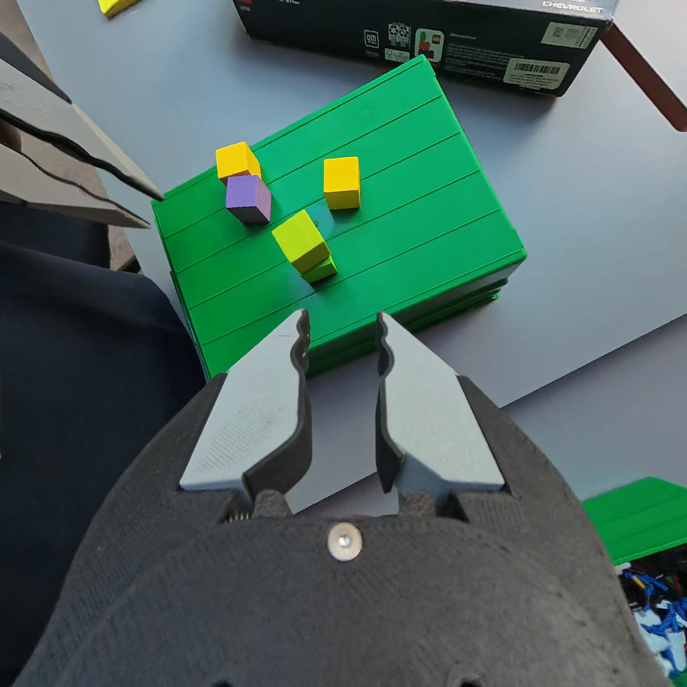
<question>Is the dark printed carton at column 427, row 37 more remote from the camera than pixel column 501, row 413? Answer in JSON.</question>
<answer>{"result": true}</answer>
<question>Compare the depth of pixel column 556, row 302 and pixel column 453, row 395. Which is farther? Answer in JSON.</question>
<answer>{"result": "pixel column 556, row 302"}</answer>
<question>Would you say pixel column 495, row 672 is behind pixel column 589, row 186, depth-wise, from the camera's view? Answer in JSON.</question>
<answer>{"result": false}</answer>
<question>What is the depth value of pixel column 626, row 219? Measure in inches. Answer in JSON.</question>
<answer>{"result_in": 11}</answer>
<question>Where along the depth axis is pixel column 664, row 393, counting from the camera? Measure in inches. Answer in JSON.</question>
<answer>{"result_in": 13}</answer>
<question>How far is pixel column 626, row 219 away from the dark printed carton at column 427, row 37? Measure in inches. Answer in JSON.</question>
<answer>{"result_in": 11}</answer>
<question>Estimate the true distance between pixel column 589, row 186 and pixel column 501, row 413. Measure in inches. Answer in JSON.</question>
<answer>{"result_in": 14}</answer>
